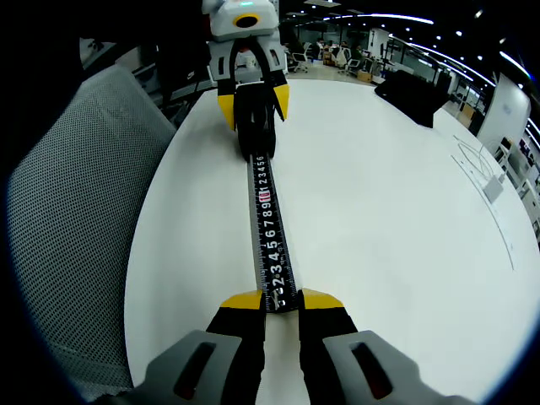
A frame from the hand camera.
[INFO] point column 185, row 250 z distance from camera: 5.8 inches.
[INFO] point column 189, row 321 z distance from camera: 4.3 inches.
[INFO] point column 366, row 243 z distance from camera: 5.8 inches.
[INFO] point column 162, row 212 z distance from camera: 6.9 inches.
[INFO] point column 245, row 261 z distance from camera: 5.6 inches.
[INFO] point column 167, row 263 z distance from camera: 5.5 inches.
